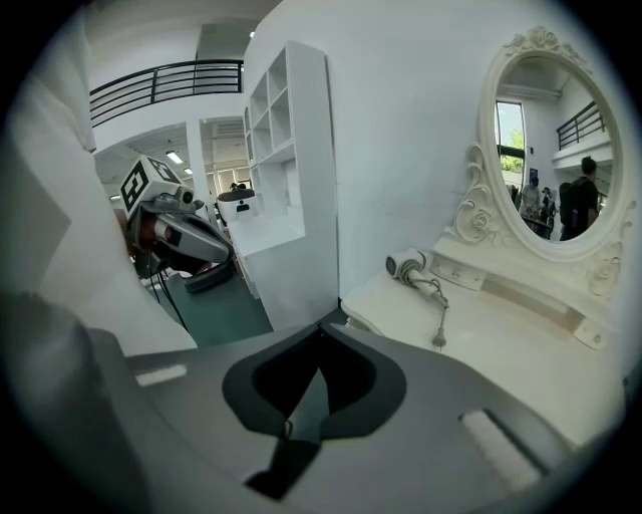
Q1. For pixel <321, 282> and pixel <293, 187>, which is farther from the camera?
A1. I think pixel <293, 187>.

Q2. which is nearer, pixel <217, 276> or pixel <248, 308>
A2. Pixel <248, 308>, I think.

Q3. In this image, which is closer: pixel <199, 144> or pixel <371, 138>?
A3. Pixel <371, 138> is closer to the camera.

Q4. Tell me how far into the scene pixel <371, 163> sits, measured from the camera. Measure in feet.
A4. 2.2 ft from the camera.

